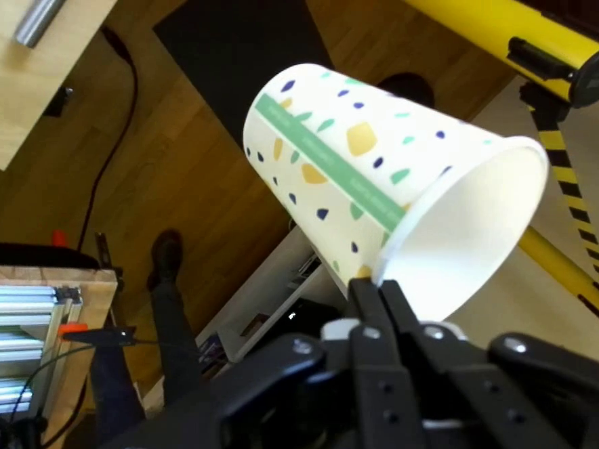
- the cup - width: 0.068 m
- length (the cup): 0.126 m
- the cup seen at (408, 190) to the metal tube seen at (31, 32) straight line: 0.503 m
